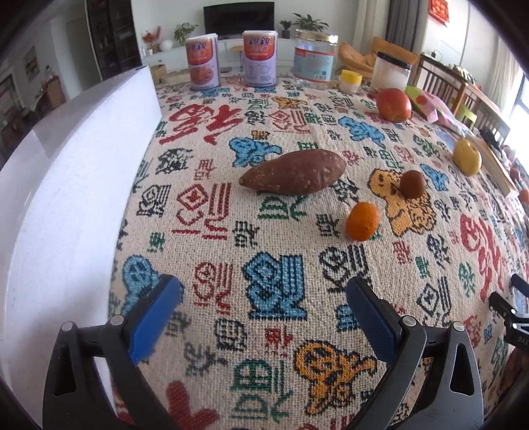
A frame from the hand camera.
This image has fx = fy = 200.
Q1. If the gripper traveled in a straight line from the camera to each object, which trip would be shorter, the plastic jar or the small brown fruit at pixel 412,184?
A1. the small brown fruit

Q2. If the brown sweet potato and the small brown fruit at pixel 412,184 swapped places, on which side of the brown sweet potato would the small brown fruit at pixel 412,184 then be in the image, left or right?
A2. left

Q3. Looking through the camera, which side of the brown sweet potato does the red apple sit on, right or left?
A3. right

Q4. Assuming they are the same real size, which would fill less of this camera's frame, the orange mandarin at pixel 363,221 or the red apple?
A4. the red apple

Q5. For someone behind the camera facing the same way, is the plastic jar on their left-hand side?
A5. no

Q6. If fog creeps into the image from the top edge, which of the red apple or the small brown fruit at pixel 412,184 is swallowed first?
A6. the red apple

